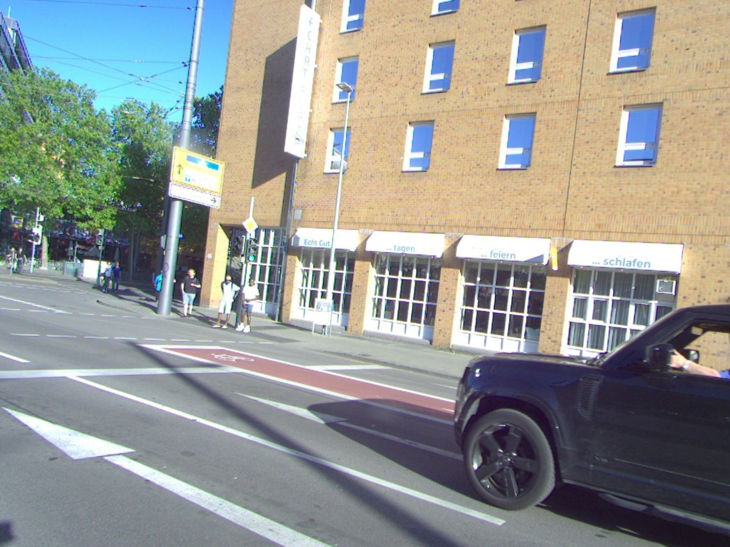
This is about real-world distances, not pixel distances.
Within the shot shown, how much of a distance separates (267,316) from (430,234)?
8735mm

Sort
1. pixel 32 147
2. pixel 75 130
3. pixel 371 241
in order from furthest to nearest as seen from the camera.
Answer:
1. pixel 32 147
2. pixel 75 130
3. pixel 371 241

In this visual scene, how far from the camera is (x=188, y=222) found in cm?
4016

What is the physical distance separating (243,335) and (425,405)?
10.5 m

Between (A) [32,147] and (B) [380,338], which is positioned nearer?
(B) [380,338]

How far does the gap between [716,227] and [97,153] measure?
205 feet

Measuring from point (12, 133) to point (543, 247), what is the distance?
58918 mm

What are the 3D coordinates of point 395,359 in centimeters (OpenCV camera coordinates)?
(86, 231, 1542)

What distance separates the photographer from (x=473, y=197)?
19.0m

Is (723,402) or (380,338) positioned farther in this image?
(380,338)

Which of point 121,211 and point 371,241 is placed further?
point 121,211

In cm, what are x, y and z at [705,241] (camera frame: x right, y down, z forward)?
(932, -86, 1438)

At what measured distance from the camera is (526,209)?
697 inches

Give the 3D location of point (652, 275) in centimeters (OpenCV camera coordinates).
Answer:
(830, 2, 1531)

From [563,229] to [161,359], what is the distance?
12.0 m

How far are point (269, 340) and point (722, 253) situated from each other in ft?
44.0

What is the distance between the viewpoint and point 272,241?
2538cm

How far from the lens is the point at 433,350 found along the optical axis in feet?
62.5

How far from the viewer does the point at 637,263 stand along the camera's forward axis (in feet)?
49.4

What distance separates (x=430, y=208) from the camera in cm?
1996

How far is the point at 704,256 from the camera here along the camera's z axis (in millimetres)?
14352

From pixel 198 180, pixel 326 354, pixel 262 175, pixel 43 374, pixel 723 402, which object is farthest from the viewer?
pixel 262 175

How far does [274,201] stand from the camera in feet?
82.2
